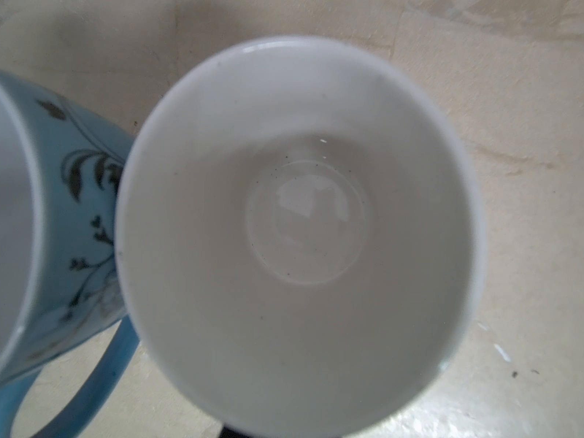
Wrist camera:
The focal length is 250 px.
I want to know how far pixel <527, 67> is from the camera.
Somewhere near 128 millimeters.
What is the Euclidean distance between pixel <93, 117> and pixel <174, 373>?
Roughly 73 millimeters.
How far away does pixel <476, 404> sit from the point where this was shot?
Around 132 millimeters.
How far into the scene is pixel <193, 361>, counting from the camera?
Maybe 66 millimeters.
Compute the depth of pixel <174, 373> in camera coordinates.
It's 61 millimeters away.
